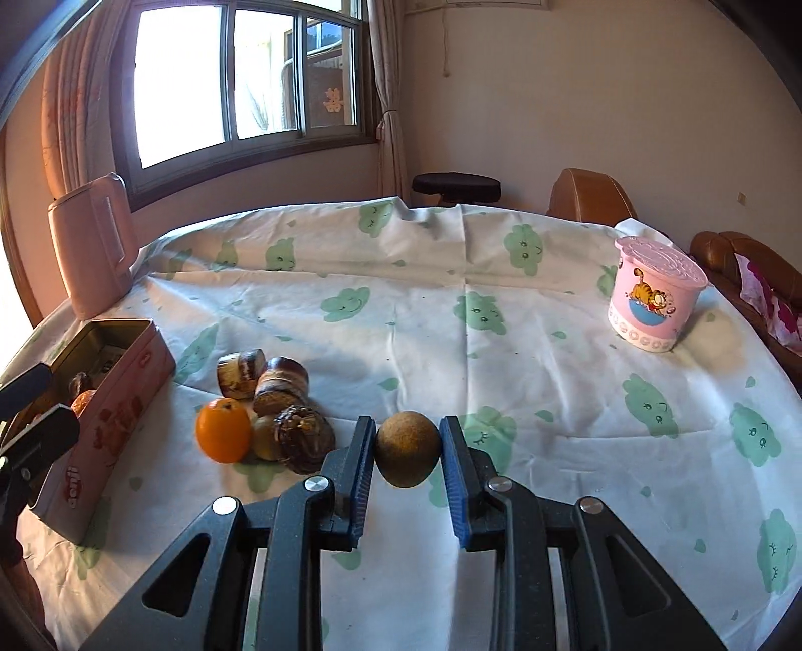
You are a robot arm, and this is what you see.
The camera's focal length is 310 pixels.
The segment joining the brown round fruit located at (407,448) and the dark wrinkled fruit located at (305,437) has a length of 62mm.
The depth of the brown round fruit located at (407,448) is 105mm.
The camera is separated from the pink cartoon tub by 188mm.
